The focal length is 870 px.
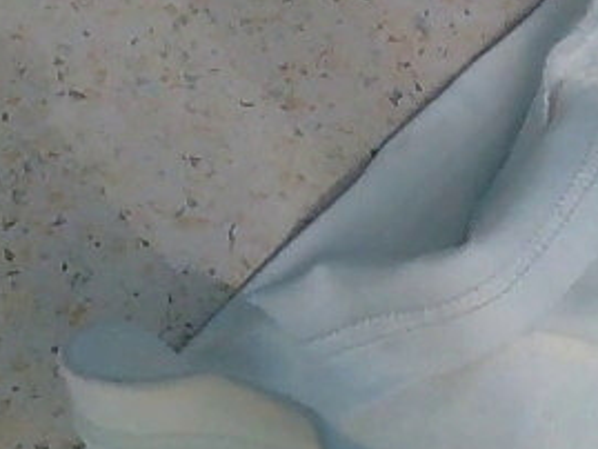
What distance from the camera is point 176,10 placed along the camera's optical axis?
19.6 centimetres

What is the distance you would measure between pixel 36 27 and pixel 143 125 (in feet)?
0.10

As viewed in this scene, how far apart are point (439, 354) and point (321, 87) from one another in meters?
0.07

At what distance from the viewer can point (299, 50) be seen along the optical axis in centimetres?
20.7

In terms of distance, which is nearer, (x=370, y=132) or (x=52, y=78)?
(x=52, y=78)

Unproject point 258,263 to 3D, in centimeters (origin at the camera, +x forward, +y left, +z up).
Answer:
(21.1, 1.0, -1.0)

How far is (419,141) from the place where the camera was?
0.708 ft

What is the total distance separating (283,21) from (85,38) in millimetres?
46

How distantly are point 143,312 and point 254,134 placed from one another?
4.9 cm

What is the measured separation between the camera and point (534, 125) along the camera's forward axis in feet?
0.72

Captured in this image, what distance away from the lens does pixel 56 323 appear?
19.6 cm

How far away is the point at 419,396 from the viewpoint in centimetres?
22.0

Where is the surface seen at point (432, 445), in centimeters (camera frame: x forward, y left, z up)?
(22.6, -3.5, -5.8)

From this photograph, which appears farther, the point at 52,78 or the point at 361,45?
the point at 361,45

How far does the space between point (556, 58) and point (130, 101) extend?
106 millimetres

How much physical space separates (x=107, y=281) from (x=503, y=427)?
111 mm

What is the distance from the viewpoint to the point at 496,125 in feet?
0.73

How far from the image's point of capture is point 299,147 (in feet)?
0.69

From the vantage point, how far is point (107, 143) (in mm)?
194

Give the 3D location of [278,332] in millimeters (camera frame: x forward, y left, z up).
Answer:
(206, 5, -26)
